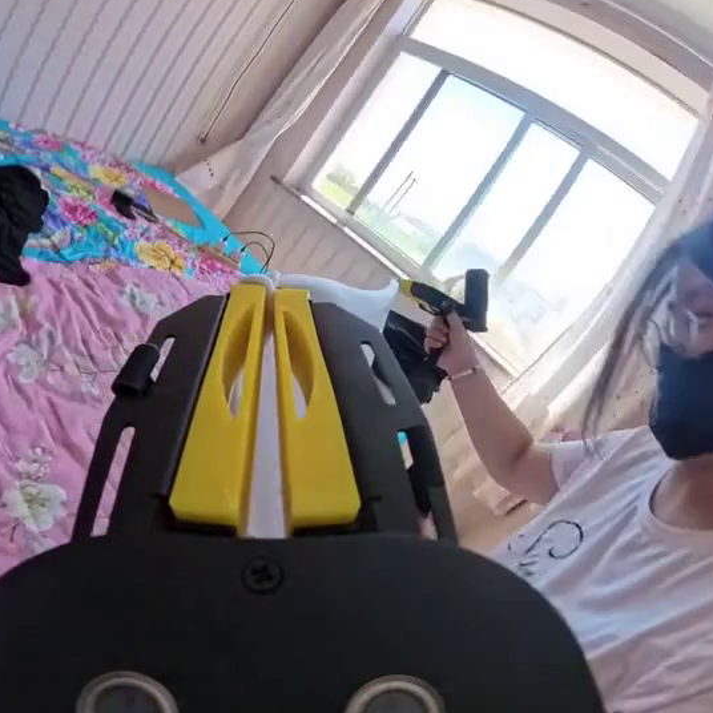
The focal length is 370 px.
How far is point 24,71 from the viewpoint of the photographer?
103.6 centimetres

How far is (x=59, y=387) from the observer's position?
654 millimetres

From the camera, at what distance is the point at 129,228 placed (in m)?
1.35

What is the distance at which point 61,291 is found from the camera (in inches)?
31.66

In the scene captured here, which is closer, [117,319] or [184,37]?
[117,319]

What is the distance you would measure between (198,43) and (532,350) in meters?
2.96

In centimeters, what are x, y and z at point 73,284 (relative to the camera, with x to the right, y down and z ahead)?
(-81.0, -18.2, 86.2)

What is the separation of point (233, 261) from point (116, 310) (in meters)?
0.95

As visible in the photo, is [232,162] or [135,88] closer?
[135,88]

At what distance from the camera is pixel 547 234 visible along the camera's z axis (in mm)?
2253

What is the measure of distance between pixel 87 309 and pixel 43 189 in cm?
67.7

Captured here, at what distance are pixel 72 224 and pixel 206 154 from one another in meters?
1.75

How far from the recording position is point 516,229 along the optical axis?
2.33m

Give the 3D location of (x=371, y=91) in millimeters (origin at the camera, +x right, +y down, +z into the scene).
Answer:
(208, -2050, 2482)

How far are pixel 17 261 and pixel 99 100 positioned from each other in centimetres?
160.4

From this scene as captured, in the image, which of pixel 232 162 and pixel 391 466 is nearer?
pixel 391 466

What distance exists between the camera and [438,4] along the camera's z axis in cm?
225.7

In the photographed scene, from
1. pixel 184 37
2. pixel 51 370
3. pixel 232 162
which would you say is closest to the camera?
pixel 51 370

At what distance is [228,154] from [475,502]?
9.701 ft

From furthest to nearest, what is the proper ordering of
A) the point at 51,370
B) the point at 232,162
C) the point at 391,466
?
the point at 232,162 > the point at 51,370 > the point at 391,466

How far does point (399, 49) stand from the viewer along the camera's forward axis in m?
2.37

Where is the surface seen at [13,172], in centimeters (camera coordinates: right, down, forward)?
(-122.7, -62.4, 85.5)

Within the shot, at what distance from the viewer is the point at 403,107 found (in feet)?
8.16
